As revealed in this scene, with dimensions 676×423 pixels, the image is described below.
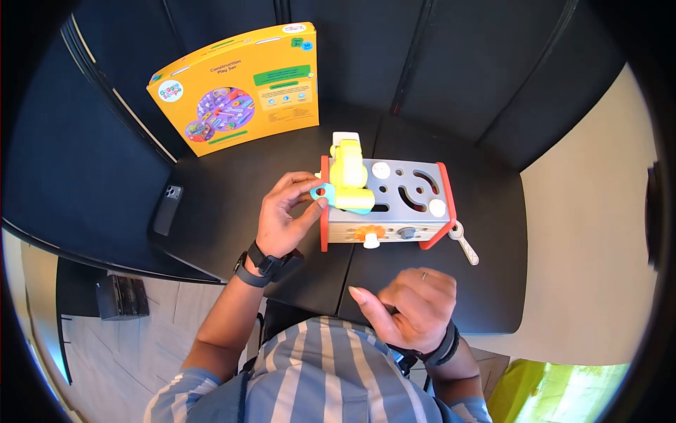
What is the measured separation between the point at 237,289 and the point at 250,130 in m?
0.432

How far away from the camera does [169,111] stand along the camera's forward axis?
1.198ft

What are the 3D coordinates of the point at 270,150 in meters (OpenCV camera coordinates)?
(-0.176, -0.190, 0.574)

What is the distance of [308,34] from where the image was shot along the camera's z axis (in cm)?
31.7

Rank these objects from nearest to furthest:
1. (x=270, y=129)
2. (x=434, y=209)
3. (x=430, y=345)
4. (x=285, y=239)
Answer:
1. (x=430, y=345)
2. (x=285, y=239)
3. (x=434, y=209)
4. (x=270, y=129)

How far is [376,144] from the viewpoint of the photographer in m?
0.582

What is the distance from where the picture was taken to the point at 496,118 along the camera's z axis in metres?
0.566

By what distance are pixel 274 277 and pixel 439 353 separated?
0.289 m

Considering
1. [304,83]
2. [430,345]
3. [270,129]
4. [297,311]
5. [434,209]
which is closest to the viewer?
[430,345]

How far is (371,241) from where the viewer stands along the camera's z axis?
369 mm

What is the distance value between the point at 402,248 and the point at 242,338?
400mm

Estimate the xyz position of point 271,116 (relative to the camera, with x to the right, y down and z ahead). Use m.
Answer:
(-0.163, -0.268, 0.516)

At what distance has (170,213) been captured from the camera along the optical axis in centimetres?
48.9

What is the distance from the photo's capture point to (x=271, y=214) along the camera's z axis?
0.975ft

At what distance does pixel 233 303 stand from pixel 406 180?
0.370 meters

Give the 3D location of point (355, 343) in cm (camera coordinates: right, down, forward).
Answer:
(4.2, 23.2, 34.9)

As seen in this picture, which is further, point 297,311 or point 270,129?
point 270,129

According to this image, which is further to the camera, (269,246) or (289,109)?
(289,109)

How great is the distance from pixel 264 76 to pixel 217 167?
0.292m

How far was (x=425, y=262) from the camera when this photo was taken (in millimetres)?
506

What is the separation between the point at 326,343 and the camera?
0.356 m

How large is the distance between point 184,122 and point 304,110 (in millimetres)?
325
